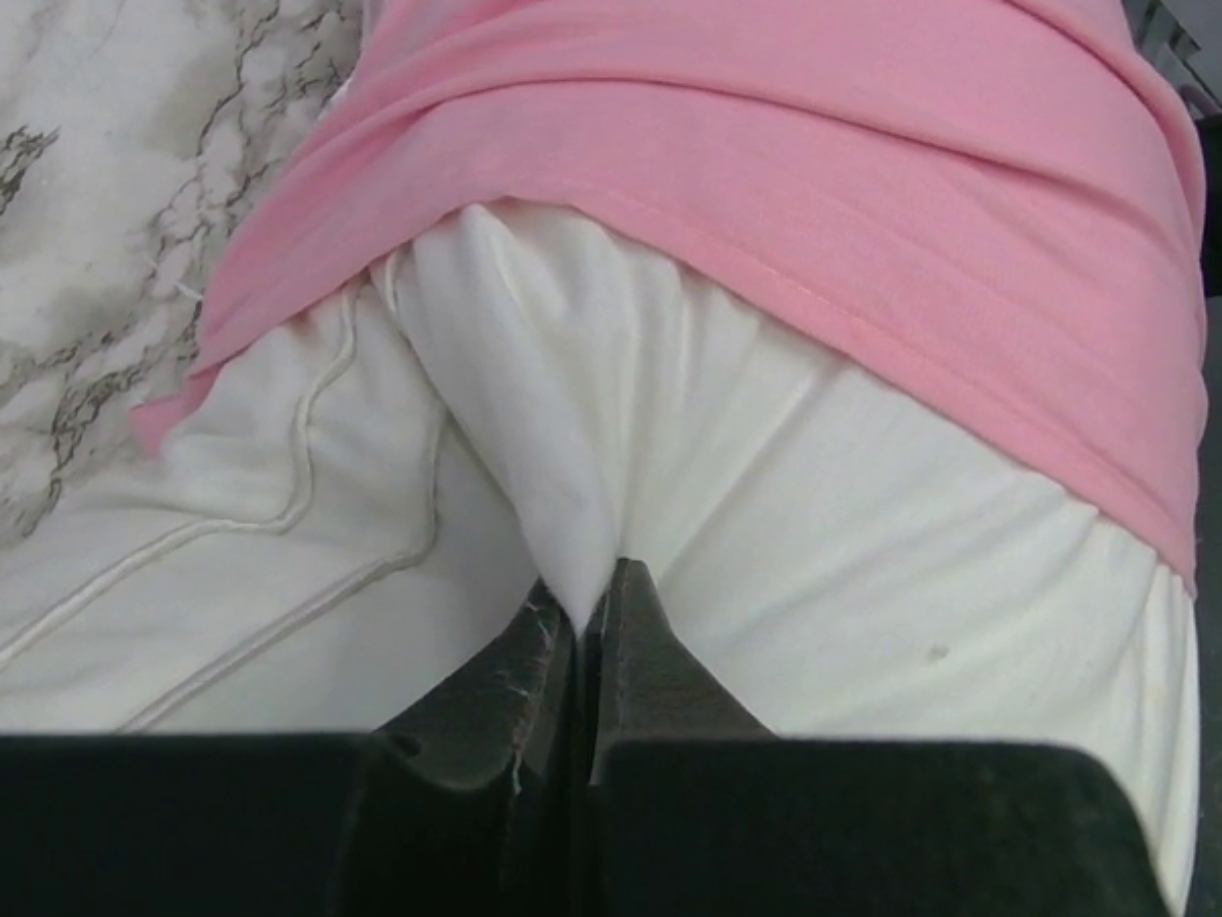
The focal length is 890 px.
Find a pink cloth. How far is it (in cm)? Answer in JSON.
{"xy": [895, 141], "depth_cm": 18.1}
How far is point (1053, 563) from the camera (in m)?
0.17
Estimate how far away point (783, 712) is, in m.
0.15
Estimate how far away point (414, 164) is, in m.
0.17
